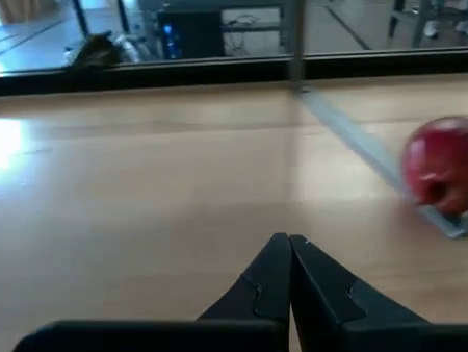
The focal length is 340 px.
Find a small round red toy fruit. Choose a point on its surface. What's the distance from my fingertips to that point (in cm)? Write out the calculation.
Where the fingertips would meet: pixel (286, 249), depth ≈ 11.0 cm
Small round red toy fruit: pixel (452, 145), depth ≈ 17.1 cm
Forward = object depth − fingertip depth = 17.1 − 11.0 = 6.1 cm
Right of the fingertips ≈ 9.1 cm
Down from the fingertips ≈ -4.2 cm
Total distance = √(forward² + right² + down²) = √(6.1² + 9.1² + (-4.2)²) = 11.7 cm
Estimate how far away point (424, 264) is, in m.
0.15
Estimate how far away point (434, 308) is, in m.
0.14
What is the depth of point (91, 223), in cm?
18.1
